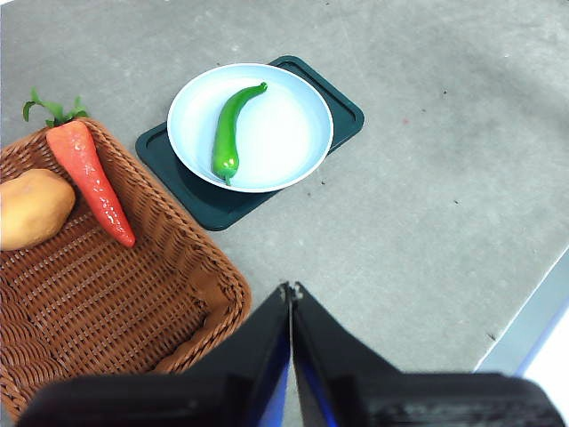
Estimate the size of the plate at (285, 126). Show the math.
Physical size ≈ 19.7 cm
Edge pixels: (167, 127), (332, 127)
Size in pixels = 332 - 167 = 165 px
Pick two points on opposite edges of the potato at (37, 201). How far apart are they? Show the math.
Physical size ≈ 7.1 cm
Edge pixels: (37, 169), (37, 243)
Size in pixels = 243 - 169 = 74 px
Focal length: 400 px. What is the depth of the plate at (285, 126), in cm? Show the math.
Depth = focal length × physical size / size in pixels = 400 × 19.7 / 165 = 47.8 cm
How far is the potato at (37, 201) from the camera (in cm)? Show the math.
Depth = focal length × physical size / size in pixels = 400 × 7.1 / 74 = 38.4 cm
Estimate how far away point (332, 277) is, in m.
0.437
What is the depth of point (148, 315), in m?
0.385
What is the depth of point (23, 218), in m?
0.368
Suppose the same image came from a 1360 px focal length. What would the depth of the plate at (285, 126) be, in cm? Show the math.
Depth = focal length × physical size / size in pixels = 1360 × 19.7 / 165 = 162.4 cm
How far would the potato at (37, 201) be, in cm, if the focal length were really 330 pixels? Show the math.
Depth = focal length × physical size / size in pixels = 330 × 7.1 / 74 = 31.7 cm
